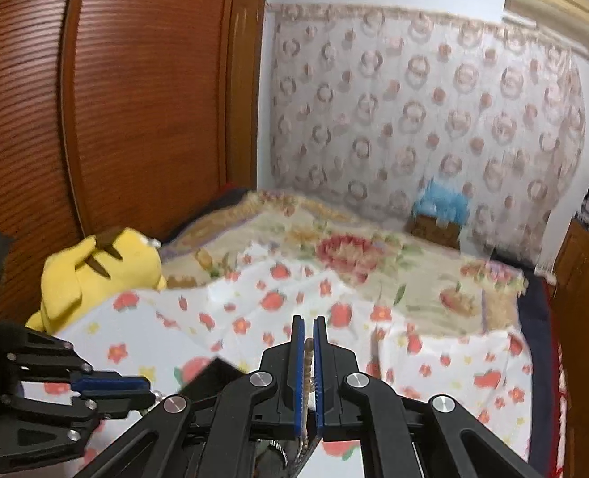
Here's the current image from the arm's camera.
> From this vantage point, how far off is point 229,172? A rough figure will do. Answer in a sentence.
The camera sees point 229,172 at a depth of 1301 mm.
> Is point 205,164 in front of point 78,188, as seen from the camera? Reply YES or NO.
NO.
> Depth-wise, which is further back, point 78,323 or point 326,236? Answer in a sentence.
Comparing point 326,236 and point 78,323, the more distant object is point 326,236.
